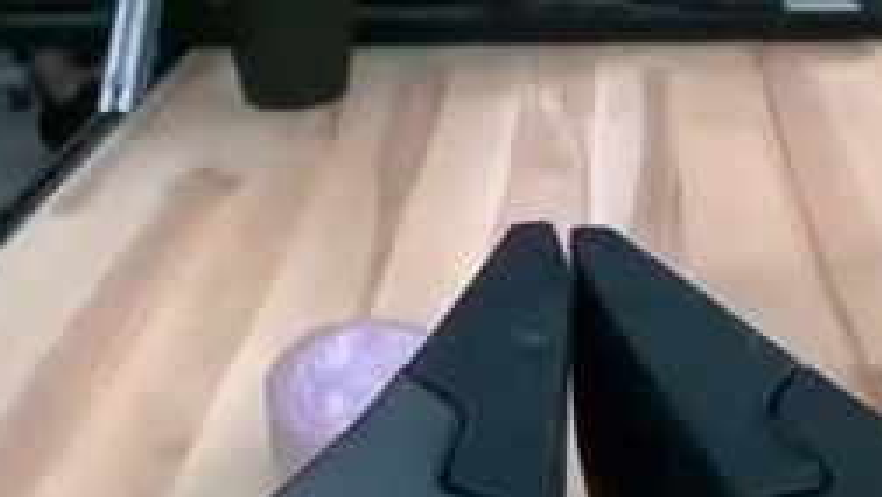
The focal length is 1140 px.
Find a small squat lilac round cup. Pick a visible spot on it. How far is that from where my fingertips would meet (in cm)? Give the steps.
Where the fingertips would meet: pixel (588, 284), depth: about 10.9 cm
Small squat lilac round cup: pixel (337, 365), depth: about 36.0 cm
Ahead = object depth - fingertip depth = 36.0 - 10.9 = 25.1 cm
Right of the fingertips: about -5.5 cm
Down from the fingertips: about 6.8 cm
Distance = sqrt(ahead^2 + right^2 + down^2) = sqrt(25.1^2 + (-5.5)^2 + 6.8^2) = 26.6 cm
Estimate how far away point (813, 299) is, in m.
0.458
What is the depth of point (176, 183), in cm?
58.9
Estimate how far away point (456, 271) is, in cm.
49.2
